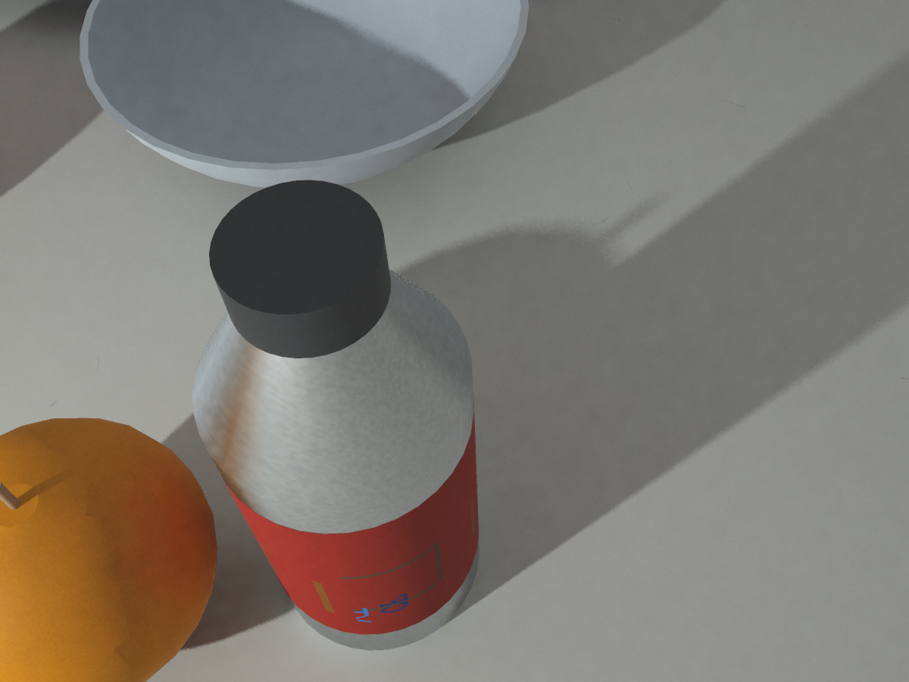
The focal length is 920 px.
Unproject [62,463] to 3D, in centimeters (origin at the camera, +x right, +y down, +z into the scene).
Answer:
(-9.3, 2.9, 21.9)

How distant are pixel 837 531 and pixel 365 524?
0.515 ft

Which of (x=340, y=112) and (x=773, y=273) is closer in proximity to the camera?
(x=773, y=273)

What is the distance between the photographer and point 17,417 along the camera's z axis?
0.304 metres

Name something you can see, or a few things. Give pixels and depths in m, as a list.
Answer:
- bowl (297,79): 0.388 m

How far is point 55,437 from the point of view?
227mm

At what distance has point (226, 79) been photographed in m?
0.389

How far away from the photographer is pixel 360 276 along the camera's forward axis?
0.154m

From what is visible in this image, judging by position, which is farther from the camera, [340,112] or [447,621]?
[340,112]

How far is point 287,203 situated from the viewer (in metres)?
0.164

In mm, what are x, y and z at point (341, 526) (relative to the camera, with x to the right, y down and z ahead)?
(-23, 37, 186)

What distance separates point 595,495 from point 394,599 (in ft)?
0.268

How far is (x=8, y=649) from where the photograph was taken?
0.674 feet

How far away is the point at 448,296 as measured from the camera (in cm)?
32.6

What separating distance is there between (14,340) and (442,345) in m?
0.204

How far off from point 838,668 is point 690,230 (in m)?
0.158

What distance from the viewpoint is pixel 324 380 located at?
0.544 ft

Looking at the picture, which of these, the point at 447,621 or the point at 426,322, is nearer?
the point at 426,322
